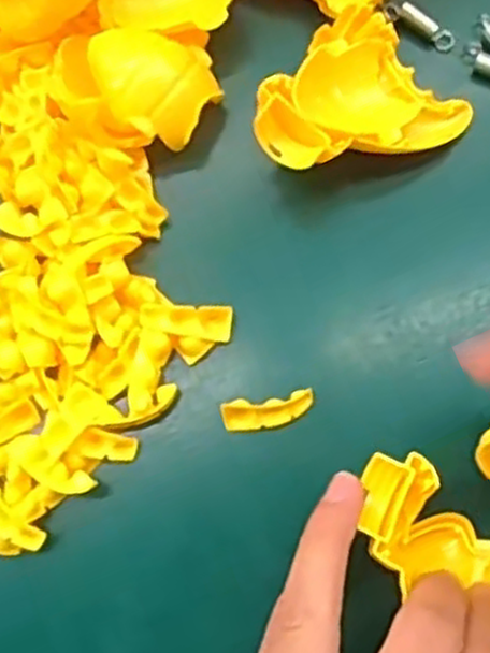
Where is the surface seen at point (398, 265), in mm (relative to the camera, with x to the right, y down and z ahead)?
(58, -23, 313)

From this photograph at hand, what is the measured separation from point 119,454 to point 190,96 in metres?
0.121

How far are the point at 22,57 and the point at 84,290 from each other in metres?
0.091

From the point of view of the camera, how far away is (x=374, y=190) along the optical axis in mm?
316

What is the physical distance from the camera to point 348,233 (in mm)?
316

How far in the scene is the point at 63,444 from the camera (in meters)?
0.265

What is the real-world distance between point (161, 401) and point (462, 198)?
0.134 m

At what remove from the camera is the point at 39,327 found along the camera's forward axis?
26.8cm

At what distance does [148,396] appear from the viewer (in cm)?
27.1

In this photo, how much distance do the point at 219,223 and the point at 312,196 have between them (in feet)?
0.121

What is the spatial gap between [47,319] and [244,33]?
0.444 feet

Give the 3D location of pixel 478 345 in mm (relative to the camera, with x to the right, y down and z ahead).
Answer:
(58, 5, 206)

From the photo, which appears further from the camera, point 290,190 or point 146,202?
point 290,190

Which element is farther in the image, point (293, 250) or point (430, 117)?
point (293, 250)

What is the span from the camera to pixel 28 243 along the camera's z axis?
0.280m

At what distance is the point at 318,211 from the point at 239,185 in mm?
32

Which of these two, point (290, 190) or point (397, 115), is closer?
point (397, 115)

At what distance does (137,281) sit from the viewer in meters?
0.279

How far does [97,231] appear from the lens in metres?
0.285

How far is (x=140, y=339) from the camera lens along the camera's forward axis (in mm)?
275

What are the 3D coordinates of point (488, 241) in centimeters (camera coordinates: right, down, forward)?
(9.0, -3.2, 30.2)
